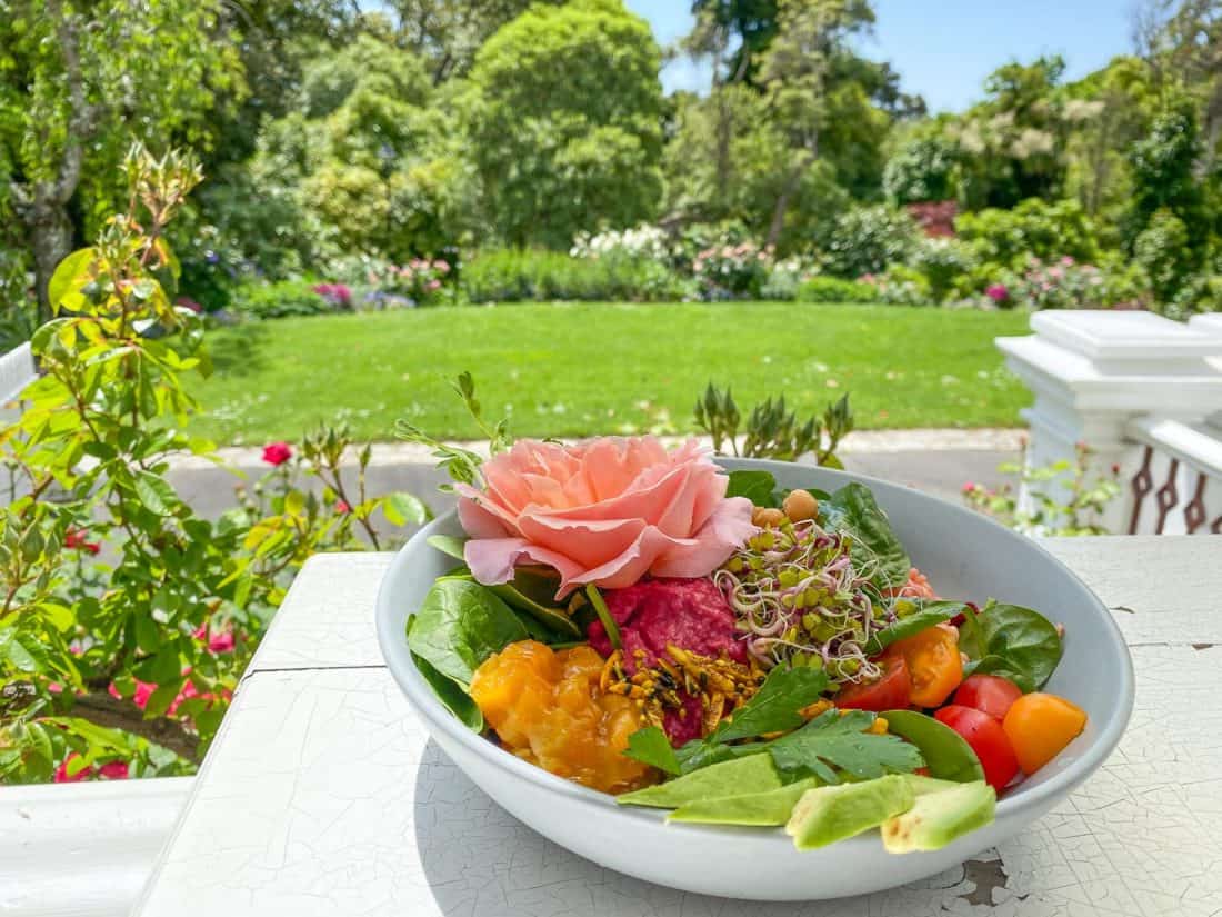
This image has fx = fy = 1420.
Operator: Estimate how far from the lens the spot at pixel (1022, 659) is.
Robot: The depth of the spot at pixel (1022, 659) is 20.0 inches.
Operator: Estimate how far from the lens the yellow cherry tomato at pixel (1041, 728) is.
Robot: The depth of the yellow cherry tomato at pixel (1041, 728) is 17.8 inches.
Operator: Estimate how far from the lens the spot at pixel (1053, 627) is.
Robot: The depth of the spot at pixel (1053, 627) is 20.2 inches.
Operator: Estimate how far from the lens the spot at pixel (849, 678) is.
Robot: The depth of the spot at pixel (849, 678) is 18.2 inches.
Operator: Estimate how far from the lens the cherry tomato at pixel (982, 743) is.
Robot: The depth of the cherry tomato at pixel (982, 743) is 17.9 inches.
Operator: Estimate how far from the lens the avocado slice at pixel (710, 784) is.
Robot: The depth of the avocado slice at pixel (710, 784) is 16.0 inches.
